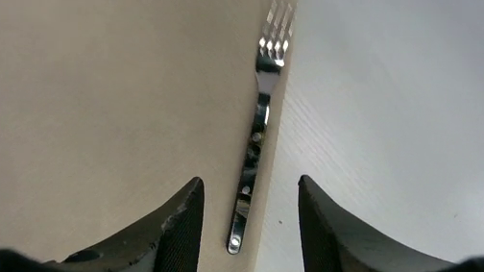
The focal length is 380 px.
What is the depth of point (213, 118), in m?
0.34
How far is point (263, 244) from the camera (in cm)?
35.2
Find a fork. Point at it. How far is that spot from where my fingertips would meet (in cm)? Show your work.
Where the fingertips would meet: pixel (247, 178), depth ≈ 14.9 cm
Fork: pixel (273, 43), depth ≈ 34.3 cm
Ahead = object depth − fingertip depth = 34.3 − 14.9 = 19.4 cm
Right of the fingertips ≈ 2.1 cm
Down from the fingertips ≈ -9.9 cm
Distance = √(ahead² + right² + down²) = √(19.4² + 2.1² + (-9.9)²) = 21.9 cm
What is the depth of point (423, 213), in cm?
38.4
